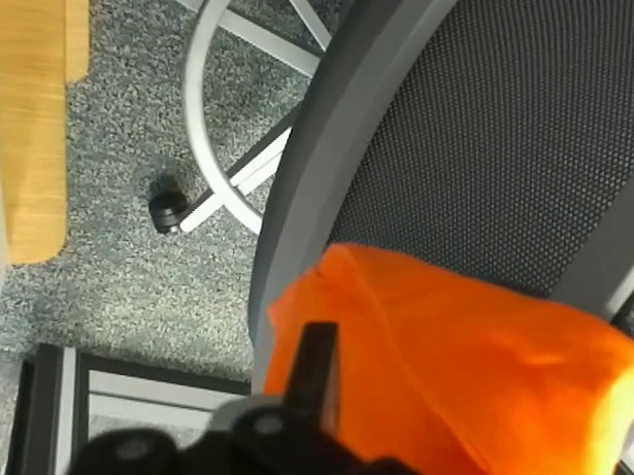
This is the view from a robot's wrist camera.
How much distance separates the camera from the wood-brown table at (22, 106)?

58 centimeters

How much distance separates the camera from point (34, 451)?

119 centimeters

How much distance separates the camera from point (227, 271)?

145 centimeters

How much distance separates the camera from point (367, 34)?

52 centimeters

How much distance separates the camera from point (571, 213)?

31 centimeters

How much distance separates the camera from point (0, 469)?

153 centimeters

